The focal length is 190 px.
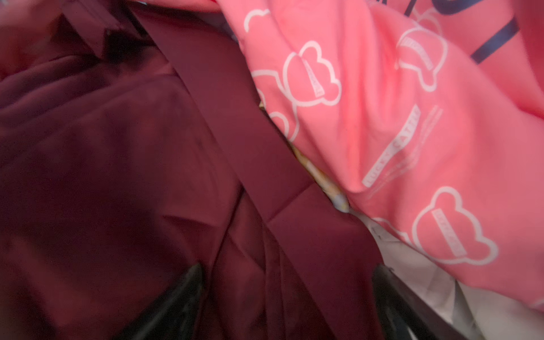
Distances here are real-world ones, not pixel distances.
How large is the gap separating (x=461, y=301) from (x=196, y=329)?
0.18m

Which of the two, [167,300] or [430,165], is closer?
[167,300]

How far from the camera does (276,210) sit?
0.10 metres

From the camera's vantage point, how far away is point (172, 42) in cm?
10.7

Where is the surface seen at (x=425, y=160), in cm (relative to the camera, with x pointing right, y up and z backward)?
(6.6, 0.2, -8.9)

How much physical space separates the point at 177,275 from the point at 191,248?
0.01m

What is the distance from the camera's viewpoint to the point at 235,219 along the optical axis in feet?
0.32

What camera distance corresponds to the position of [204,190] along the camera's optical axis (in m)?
0.10

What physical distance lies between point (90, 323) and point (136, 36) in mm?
128

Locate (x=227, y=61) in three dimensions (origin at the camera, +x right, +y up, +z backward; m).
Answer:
(-0.035, 0.060, -0.116)

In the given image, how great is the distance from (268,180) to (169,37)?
0.10 m

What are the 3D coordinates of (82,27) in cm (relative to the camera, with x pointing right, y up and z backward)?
(-10.0, 6.4, -9.3)

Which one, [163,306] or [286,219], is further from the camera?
[286,219]

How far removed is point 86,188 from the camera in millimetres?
77

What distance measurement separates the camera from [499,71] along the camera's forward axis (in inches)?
3.68

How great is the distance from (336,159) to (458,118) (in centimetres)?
5.8

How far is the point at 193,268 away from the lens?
0.08 meters

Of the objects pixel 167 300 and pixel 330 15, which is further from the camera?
pixel 330 15

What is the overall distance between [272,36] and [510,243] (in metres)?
0.14

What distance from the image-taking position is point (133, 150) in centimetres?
8.9

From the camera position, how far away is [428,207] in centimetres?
9.2
